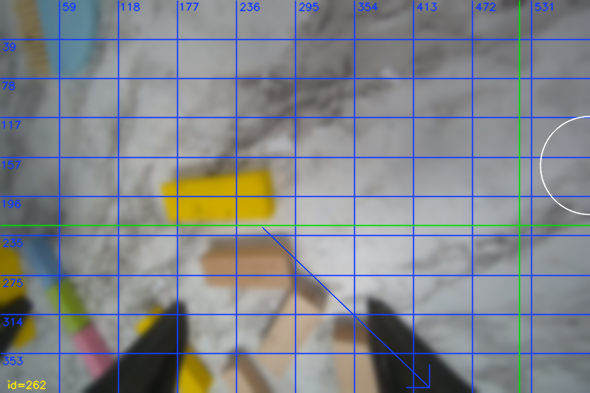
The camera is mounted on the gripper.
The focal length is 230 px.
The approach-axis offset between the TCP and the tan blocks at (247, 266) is 2.7 inches.
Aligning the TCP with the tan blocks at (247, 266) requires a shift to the left.
